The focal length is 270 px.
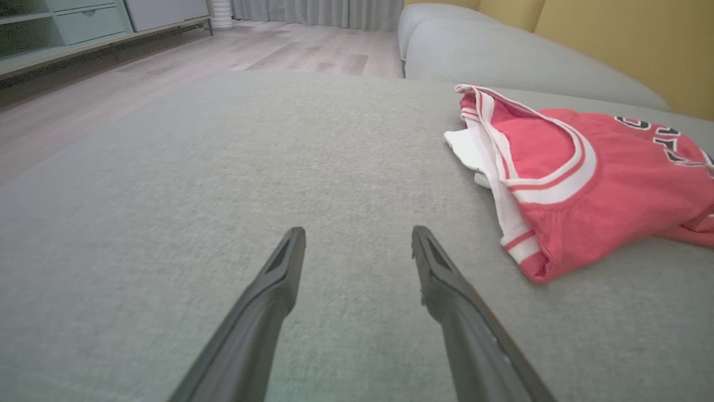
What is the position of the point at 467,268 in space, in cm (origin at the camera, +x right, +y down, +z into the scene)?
(6.3, 3.2, 15.6)

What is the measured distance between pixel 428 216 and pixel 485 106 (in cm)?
13.9

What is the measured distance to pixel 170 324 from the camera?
0.134m

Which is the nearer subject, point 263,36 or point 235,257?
point 235,257

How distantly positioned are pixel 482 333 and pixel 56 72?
2468 millimetres

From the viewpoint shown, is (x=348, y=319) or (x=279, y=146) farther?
(x=279, y=146)

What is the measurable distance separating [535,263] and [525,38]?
110.7cm

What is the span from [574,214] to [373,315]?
5.58 inches

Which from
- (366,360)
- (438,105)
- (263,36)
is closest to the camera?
(366,360)

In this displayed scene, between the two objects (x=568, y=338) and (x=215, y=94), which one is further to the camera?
(x=215, y=94)

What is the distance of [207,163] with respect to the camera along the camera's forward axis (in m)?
0.214

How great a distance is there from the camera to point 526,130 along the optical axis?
0.230 meters

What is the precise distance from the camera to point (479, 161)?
0.206 metres

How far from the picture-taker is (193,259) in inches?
6.12

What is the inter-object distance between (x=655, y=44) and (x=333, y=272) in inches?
42.85

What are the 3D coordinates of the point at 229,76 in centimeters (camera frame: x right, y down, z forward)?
(-18.9, -20.3, 40.0)

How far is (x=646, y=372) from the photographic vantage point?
0.124 meters

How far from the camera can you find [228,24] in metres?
2.692

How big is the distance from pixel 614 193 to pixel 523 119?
0.100 m

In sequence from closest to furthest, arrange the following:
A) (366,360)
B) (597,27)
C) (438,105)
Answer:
(366,360), (438,105), (597,27)

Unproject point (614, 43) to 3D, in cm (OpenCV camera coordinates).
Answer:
(82.7, -54.4, 82.6)

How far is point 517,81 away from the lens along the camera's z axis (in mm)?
581

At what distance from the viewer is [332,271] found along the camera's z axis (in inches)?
6.06
